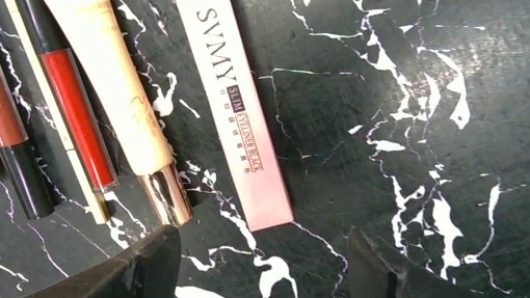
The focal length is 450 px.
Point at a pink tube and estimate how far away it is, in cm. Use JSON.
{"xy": [222, 75], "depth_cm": 18.0}
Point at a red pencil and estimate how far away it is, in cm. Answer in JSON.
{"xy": [67, 97], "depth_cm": 19.5}
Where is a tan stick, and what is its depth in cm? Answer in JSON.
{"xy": [44, 76], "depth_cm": 19.7}
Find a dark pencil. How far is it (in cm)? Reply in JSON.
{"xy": [38, 7], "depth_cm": 18.0}
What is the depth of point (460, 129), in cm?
19.4
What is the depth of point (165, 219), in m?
0.21
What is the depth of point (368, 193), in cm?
21.0
